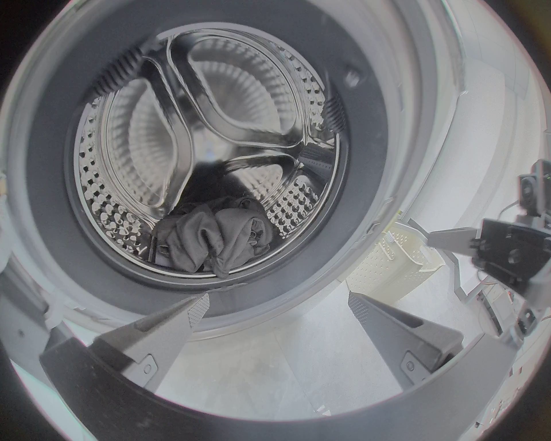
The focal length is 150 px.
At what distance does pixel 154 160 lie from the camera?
0.803 ft

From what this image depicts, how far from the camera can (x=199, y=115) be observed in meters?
0.23

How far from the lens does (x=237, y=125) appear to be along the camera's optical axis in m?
0.28

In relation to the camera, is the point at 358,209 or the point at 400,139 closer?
the point at 400,139

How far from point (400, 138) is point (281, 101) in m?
0.32

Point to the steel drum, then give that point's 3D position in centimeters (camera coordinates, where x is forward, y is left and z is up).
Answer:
(189,114), at (22.1, 16.0, 19.8)

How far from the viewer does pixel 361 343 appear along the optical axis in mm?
436

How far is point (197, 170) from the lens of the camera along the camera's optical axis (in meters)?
0.30

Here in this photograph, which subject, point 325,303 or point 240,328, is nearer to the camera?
point 240,328

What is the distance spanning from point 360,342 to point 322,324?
0.19 metres

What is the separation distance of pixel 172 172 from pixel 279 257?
0.937 feet

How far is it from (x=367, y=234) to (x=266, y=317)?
234 mm

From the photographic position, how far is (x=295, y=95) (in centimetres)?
31.0

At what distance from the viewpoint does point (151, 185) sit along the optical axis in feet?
0.89

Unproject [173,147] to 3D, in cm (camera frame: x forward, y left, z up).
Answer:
(24.6, 20.4, 14.6)

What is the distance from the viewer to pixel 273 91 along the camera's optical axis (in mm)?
285

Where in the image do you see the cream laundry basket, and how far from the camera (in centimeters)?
(391,258), 44.2 centimeters

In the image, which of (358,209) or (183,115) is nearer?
(358,209)

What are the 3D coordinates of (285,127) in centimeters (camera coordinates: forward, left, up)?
(35.2, -2.9, 24.1)
